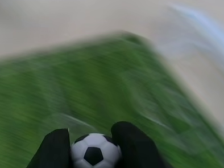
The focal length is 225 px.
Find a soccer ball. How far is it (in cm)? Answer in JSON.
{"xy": [95, 162], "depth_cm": 8.1}
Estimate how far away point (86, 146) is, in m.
0.08
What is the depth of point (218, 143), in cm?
19.8
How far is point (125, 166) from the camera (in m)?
0.08
